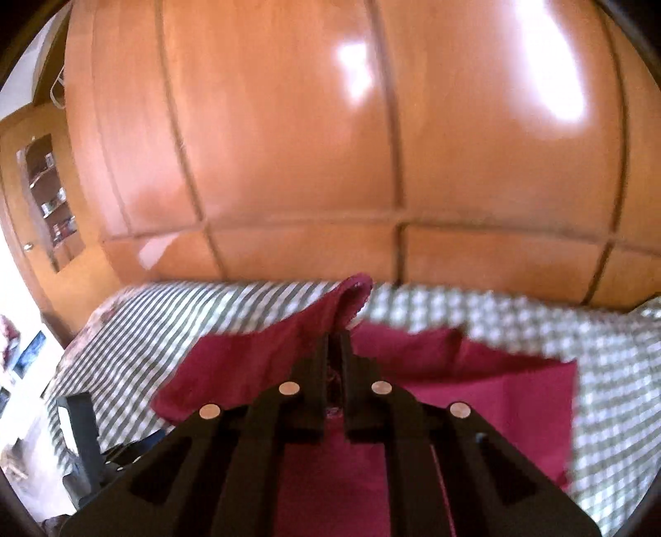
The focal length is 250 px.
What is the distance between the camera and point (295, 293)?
429 millimetres

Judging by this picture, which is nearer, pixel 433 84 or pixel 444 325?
pixel 433 84

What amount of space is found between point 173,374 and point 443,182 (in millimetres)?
492

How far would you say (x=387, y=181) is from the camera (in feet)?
1.080

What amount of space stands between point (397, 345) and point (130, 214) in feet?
2.434

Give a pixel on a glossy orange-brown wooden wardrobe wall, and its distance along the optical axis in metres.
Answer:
[288, 145], 0.344 metres

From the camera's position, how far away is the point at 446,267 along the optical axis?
1.209ft

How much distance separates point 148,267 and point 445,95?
0.856 m

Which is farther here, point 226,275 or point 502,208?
point 226,275

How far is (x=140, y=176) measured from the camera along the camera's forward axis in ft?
1.493

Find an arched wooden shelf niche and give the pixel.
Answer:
(50, 198)

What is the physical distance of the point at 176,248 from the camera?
0.559 metres

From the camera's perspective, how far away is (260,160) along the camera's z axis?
0.371 metres

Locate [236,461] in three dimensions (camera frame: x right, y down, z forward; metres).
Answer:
(-0.023, 0.045, 0.046)

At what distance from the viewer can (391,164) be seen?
1.029 feet

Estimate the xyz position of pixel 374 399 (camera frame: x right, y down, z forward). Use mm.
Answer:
(14, 39, 72)

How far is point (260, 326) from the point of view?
0.385 meters

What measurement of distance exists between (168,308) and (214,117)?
393 millimetres
